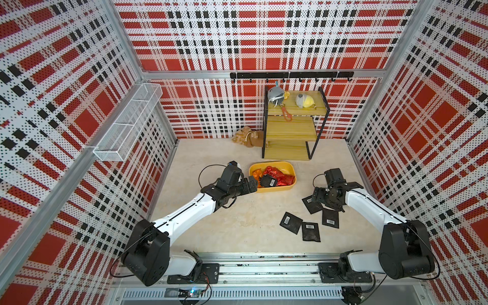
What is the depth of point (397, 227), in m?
0.44
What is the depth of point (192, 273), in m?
0.64
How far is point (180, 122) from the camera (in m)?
1.19
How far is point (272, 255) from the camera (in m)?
0.82
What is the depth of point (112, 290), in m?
0.73
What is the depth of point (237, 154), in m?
1.15
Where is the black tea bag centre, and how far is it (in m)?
(292, 223), 0.885 m
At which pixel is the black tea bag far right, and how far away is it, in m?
(330, 217), 0.897 m
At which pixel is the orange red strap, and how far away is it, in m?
(288, 117), 0.865 m
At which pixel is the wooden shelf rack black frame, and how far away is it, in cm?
(294, 132), 102.7 cm
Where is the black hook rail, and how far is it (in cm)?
(300, 75), 90.2 cm
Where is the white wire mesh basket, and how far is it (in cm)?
(116, 145), 69.9 cm
